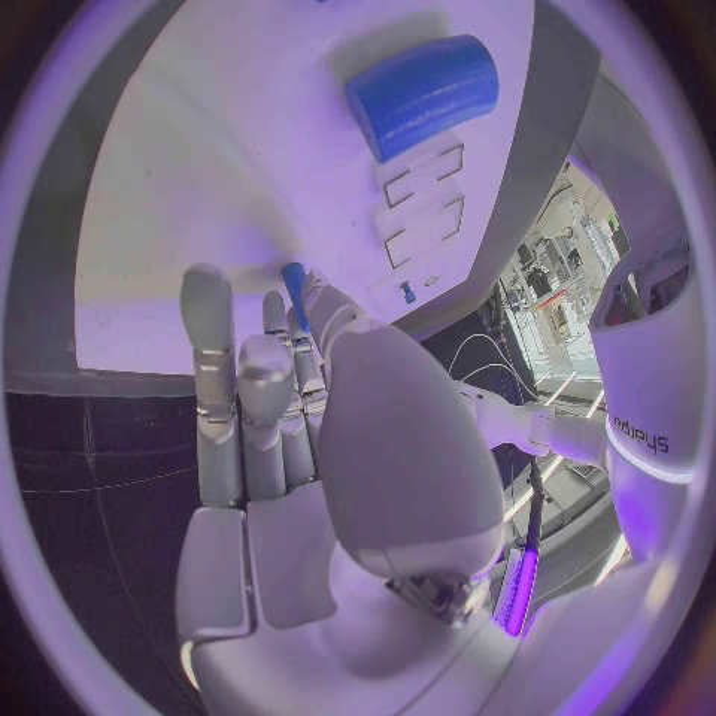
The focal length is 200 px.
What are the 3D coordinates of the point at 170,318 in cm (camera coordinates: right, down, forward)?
(-14.9, -2.6, 12.5)

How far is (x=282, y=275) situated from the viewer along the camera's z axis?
14.0 centimetres

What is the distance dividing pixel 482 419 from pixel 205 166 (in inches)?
19.98

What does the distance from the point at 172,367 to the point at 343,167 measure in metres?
0.242

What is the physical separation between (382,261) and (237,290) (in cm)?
13.4

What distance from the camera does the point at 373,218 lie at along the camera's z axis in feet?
0.450

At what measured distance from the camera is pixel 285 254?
135 millimetres

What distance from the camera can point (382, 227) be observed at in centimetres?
13.3

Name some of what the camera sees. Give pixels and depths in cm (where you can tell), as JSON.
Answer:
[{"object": "board", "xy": [194, 196], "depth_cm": 7.0}, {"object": "cylinder", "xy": [422, 93]}]

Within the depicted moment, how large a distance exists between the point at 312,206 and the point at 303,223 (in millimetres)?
12

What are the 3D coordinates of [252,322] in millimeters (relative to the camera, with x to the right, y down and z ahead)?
(-98, -28, 187)

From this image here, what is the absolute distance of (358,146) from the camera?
0.282 feet

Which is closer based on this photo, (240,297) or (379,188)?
(379,188)

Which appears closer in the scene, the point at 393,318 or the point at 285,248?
the point at 285,248

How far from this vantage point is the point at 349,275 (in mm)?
188

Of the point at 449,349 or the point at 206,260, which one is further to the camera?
the point at 449,349

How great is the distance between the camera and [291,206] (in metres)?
0.105

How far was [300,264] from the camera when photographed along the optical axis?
13.9 cm
